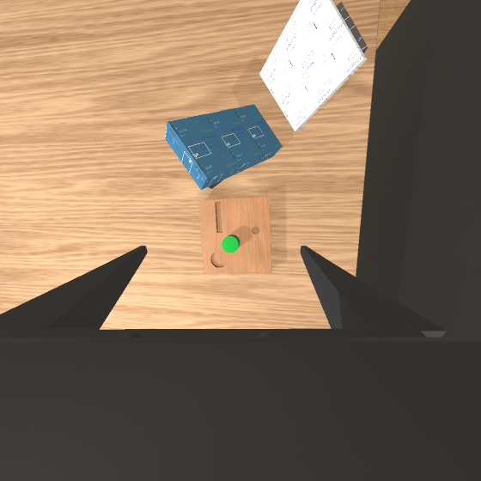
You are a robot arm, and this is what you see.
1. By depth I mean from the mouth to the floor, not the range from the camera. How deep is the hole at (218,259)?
roughly 0.009m
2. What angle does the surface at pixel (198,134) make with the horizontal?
roughly 40 deg
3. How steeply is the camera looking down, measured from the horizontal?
roughly 80 deg
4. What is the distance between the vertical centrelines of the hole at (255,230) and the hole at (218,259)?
roughly 0.106m
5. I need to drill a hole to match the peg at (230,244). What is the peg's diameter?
roughly 0.035m
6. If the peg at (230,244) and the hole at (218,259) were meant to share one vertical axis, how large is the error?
roughly 0.050m
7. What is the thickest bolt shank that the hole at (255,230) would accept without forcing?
roughly 0.017m
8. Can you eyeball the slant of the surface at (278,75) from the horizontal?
roughly 47 deg
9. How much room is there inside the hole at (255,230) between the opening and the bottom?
roughly 0.013m
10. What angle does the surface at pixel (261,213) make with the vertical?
roughly 90 deg
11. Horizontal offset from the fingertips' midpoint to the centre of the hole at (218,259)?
roughly 0.104m
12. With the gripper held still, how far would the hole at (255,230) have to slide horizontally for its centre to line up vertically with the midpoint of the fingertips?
roughly 0.015m
